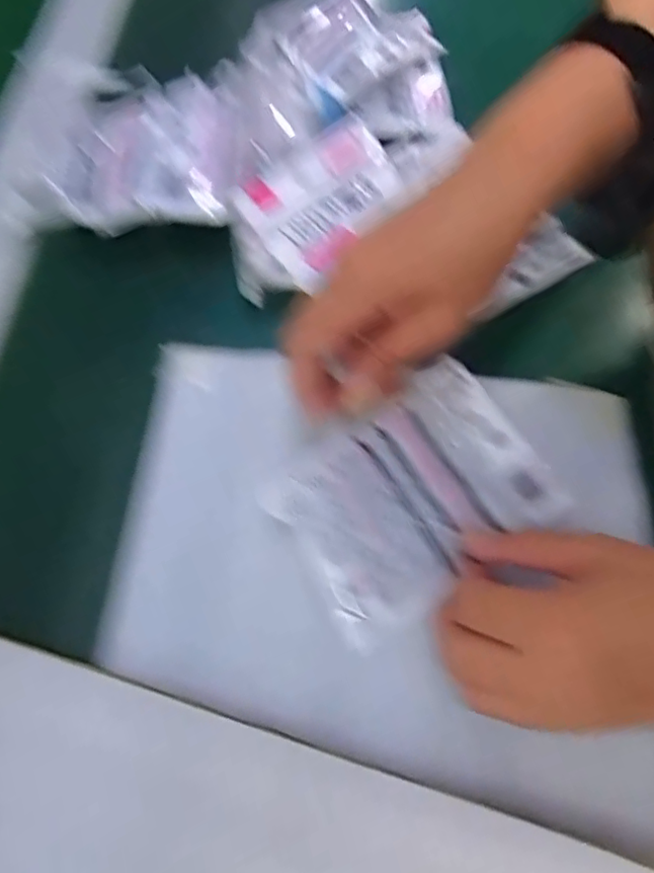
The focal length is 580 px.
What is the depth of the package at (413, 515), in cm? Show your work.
Endpoints: (314, 583), (529, 443)
True size ≈ 13.2 cm
Size in the image = √((529 - 314)² + (583 - 443)²) = 257 px
Distance from the camera = focal length · true size / size in the image = 580 · 13.2 / 257 = 29.8 cm
